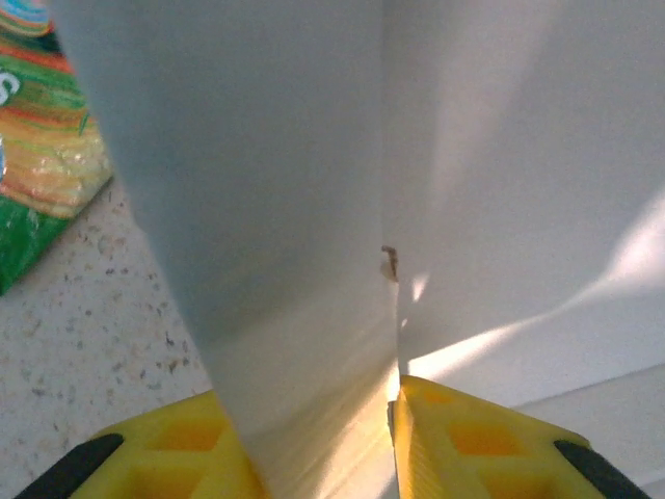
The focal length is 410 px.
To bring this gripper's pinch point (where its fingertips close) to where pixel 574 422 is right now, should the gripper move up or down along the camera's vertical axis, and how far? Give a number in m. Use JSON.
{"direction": "down", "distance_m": 0.027}

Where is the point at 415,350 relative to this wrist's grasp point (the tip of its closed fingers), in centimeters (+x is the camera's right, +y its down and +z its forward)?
(2.8, 0.1, 4.9)

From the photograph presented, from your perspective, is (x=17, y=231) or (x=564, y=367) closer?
(x=17, y=231)

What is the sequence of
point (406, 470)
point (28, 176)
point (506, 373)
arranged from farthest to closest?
point (506, 373), point (28, 176), point (406, 470)

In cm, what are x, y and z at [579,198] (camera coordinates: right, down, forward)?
(9.7, -2.0, 15.8)

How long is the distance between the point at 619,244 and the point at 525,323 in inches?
2.00

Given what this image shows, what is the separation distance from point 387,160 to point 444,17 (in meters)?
0.062

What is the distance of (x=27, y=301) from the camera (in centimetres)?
12.7

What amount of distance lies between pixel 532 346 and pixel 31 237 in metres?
0.171

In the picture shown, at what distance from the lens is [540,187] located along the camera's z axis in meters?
0.156

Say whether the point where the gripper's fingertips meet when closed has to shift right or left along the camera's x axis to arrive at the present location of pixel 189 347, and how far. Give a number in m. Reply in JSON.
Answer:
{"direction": "left", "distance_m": 0.046}

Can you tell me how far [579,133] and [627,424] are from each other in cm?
11.0

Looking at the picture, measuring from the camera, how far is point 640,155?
0.521ft

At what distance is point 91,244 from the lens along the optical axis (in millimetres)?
134

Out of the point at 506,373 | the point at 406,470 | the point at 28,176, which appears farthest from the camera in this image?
the point at 506,373

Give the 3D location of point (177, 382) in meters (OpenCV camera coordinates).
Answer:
(-0.047, 0.041, 0.123)

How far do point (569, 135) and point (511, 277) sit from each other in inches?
2.46

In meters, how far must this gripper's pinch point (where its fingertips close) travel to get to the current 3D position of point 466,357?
0.067

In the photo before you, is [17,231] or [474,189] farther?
[474,189]

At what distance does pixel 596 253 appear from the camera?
15.5cm

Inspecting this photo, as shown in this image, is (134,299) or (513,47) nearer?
(134,299)

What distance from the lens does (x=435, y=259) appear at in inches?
5.77

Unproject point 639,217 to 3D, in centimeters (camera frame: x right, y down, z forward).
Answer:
(12.0, -1.2, 15.7)

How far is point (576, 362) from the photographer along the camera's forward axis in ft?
0.482

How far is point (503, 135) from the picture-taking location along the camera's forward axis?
0.156 meters

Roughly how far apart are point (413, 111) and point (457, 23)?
0.132 feet

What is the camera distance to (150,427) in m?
0.066
